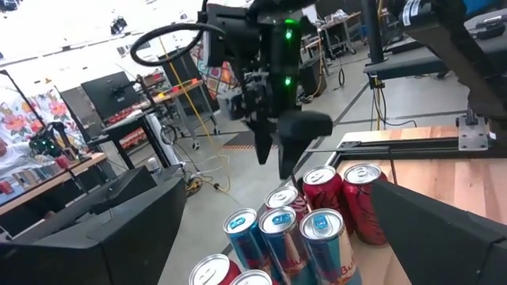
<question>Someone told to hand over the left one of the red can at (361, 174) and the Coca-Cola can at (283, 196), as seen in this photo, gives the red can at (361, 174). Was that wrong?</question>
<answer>yes</answer>
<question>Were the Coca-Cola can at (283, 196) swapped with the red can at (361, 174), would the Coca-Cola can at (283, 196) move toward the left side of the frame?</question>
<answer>no</answer>
